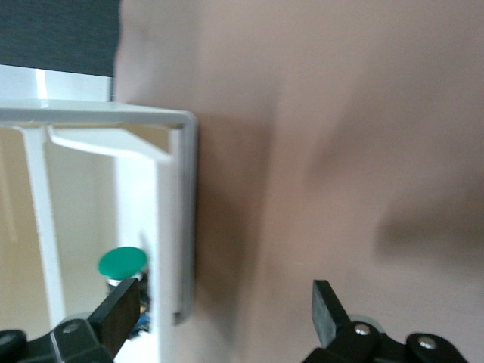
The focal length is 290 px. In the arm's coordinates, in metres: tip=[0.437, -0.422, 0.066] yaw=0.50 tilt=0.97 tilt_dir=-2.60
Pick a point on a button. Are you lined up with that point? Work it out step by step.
Button: pixel (122, 261)
Going straight down, the gripper lands at: (315, 264)
Error right in the picture ≈ -0.205 m
Error up in the picture ≈ -0.042 m
Picture right, in the arm's axes = (cos(yaw), sin(yaw)) = (cos(0.50), sin(0.50)) = (0.878, 0.479)
Picture up, in the arm's axes = (-sin(yaw), cos(yaw)) = (-0.479, 0.878)
Move = error right × picture right + error up × picture up = -0.205 × (0.878, 0.479) + (-0.042) × (-0.479, 0.878) = (-0.160, -0.135) m
Goal = tip + move = (0.437, -0.422) + (-0.160, -0.135) = (0.277, -0.557) m
Distance to move = √((-0.160)² + (-0.135)²) = 0.209 m
Lined up (within 0.02 m)? 0.209 ≥ 0.02, so no
